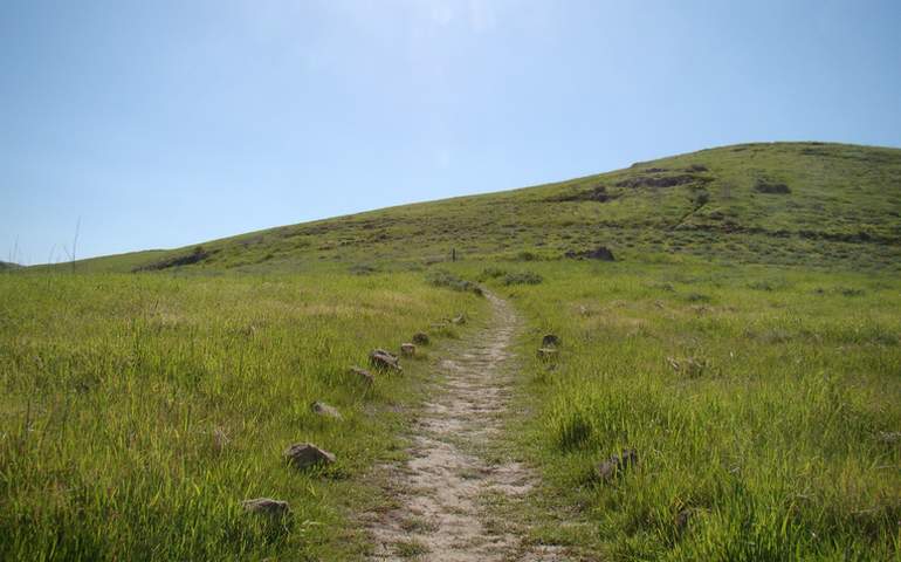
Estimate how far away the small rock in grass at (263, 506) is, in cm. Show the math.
Edges: (243, 503), (289, 510)
True size ~ 36.9 cm
Size in pixels = sqrt((289 - 243)**2 + (510 - 503)**2) = 47 px
Focal length ~ 500 px
Distance = focal length * true size / size in pixels = 500 * 36.9 / 47 = 392.6 cm
